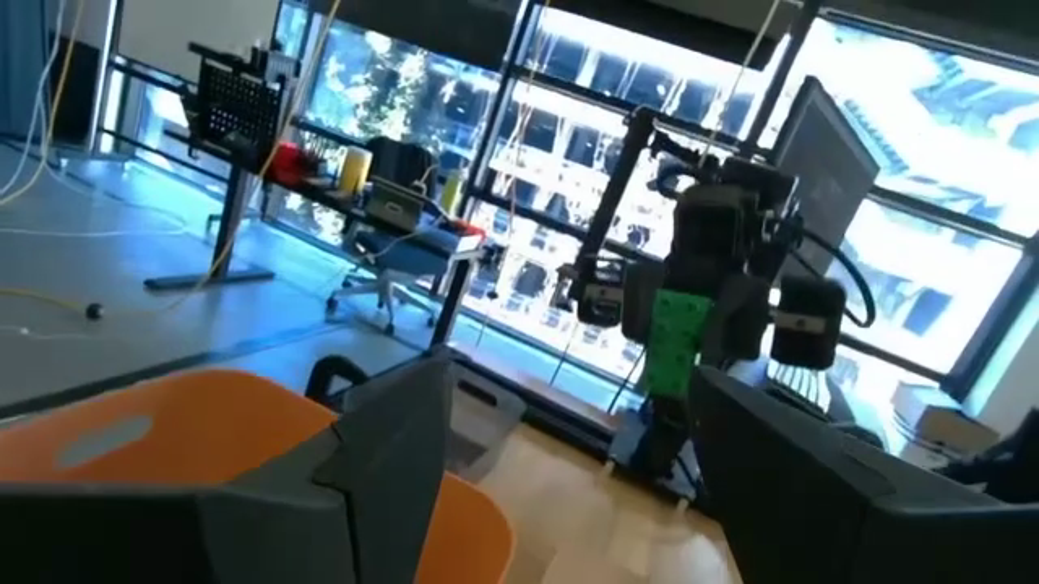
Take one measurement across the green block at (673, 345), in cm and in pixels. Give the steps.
Actual size ≈ 3.7 cm
Edge pixels: (649, 341), (699, 350)
Apparent size = sqrt((699 - 649)^2 + (350 - 341)^2) = 51 px
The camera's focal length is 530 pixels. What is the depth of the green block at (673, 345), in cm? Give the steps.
Distance from the camera = focal length * actual size / apparent size = 530 * 3.7 / 51 = 38.5 cm
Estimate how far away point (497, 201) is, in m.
3.682
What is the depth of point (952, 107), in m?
3.010
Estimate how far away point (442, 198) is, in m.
2.593
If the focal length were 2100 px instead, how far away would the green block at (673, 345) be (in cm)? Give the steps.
Distance from the camera = focal length * actual size / apparent size = 2100 * 3.7 / 51 = 152.4 cm
